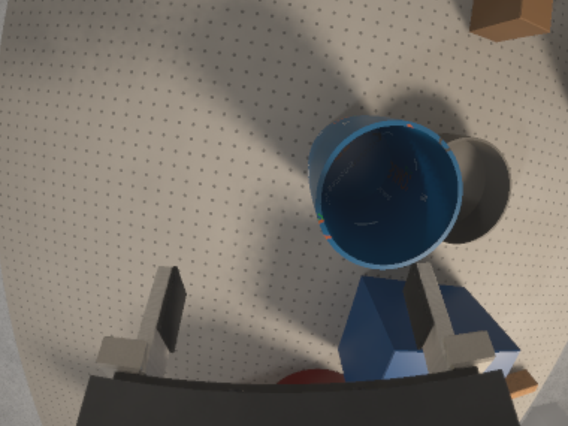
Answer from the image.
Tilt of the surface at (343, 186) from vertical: 90°
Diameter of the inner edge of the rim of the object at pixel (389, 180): 6 cm
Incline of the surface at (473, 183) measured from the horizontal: 0°
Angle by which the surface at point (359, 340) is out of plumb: 0°
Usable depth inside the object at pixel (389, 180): 9 cm
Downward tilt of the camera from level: 72°
